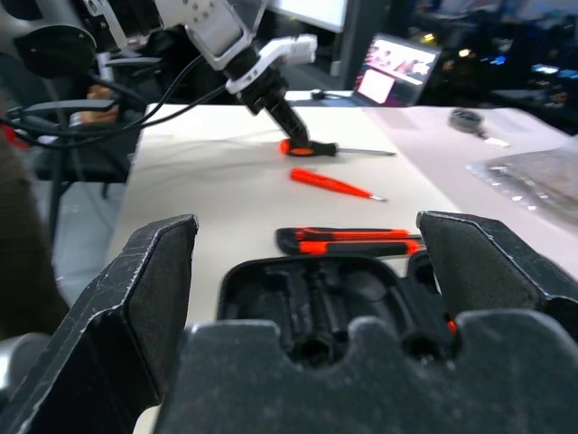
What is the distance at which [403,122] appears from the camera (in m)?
0.64

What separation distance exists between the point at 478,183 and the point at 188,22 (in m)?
0.39

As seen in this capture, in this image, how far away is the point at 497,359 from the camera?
4.5 cm

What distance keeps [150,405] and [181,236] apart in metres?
0.04

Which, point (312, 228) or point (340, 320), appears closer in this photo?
point (340, 320)

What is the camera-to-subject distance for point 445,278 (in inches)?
3.46

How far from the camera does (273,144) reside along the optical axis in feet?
1.70

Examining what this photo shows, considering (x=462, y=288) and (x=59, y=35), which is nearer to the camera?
(x=462, y=288)

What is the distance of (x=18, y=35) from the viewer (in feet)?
0.92

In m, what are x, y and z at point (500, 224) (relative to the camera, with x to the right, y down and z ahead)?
(0.044, 0.002, 0.074)

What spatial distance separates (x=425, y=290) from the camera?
0.877 feet

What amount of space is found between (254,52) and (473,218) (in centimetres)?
37.6

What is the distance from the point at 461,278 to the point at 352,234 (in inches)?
9.92

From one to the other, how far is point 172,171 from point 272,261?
0.718ft

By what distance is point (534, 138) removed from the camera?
24.18 inches

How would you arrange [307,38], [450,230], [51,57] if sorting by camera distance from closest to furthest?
[450,230] < [51,57] < [307,38]

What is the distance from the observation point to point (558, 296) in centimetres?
5.6

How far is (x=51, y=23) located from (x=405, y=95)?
79.9 centimetres

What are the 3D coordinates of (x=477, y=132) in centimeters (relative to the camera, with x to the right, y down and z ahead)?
(32.8, -14.2, 61.5)

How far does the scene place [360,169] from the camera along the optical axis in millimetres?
469

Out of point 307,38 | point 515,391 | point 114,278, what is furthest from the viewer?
point 307,38

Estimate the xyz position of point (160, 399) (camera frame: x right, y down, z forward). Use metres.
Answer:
(-0.023, 0.034, 0.065)

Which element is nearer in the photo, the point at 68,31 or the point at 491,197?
the point at 68,31
